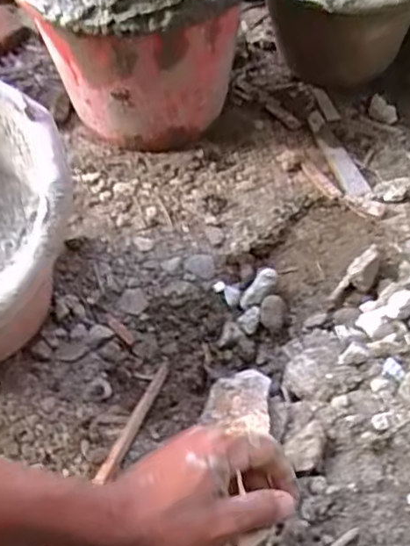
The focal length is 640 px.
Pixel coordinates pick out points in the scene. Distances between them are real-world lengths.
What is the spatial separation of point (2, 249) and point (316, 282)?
0.320 metres

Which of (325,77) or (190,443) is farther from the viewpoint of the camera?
(325,77)

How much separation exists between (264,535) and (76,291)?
33.1cm

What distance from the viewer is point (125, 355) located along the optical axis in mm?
675

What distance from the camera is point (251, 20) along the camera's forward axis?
1.038 m

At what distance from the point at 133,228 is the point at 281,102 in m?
0.289

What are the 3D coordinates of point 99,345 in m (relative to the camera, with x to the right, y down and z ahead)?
(-0.109, 0.076, 0.681)

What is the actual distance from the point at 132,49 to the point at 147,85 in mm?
65

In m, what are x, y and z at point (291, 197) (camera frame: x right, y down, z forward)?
(0.104, -0.090, 0.763)

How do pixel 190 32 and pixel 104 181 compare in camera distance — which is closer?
pixel 190 32

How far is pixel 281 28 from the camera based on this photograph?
83.2cm

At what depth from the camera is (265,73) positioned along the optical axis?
3.059 feet

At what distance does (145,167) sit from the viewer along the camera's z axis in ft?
2.631

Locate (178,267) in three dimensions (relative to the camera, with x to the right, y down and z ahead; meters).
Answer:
(-0.028, -0.006, 0.706)

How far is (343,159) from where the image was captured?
79.9cm

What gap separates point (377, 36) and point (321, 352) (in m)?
0.439

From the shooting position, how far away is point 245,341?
663 millimetres

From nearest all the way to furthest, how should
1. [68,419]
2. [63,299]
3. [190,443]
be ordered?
[190,443] < [68,419] < [63,299]

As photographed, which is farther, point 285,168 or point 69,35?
point 285,168

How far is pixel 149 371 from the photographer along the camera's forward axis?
66.1 centimetres

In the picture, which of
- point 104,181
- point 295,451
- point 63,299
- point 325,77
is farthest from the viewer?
point 325,77

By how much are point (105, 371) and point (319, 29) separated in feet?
1.579

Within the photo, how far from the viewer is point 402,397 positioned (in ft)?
1.850
